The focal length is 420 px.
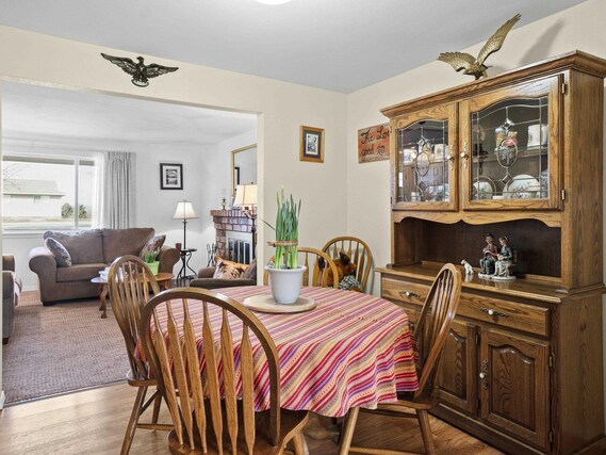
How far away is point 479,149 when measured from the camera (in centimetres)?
238

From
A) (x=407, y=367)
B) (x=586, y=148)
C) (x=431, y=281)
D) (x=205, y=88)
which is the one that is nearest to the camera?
(x=407, y=367)

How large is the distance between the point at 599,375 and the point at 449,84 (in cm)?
197

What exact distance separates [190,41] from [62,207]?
502 cm

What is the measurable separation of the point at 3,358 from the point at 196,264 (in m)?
4.14

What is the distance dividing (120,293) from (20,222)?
5.53m

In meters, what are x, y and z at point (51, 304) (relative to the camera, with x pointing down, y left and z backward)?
(0.98, 3.22, -5.32)

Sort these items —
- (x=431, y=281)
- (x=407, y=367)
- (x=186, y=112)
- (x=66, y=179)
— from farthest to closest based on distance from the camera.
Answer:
(x=66, y=179) > (x=186, y=112) > (x=431, y=281) > (x=407, y=367)

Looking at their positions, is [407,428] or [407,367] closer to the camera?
[407,367]

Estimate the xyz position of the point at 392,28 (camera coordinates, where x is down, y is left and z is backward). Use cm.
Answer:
(-119, -53, -253)

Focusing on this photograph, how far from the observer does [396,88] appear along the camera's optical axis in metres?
3.40

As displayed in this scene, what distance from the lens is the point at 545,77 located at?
2.03m

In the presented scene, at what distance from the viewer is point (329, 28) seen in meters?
2.53

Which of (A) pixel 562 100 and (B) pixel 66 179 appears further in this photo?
(B) pixel 66 179

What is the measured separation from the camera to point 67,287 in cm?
537

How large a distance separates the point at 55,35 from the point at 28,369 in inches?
94.3

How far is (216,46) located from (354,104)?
4.89 ft

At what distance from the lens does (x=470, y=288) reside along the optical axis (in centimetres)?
227

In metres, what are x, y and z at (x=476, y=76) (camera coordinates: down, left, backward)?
(-0.89, -1.02, -2.50)

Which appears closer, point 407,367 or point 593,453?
point 407,367

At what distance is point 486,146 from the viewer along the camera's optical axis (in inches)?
92.5

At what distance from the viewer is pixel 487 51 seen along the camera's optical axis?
240 centimetres

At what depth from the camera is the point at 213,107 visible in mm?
3252
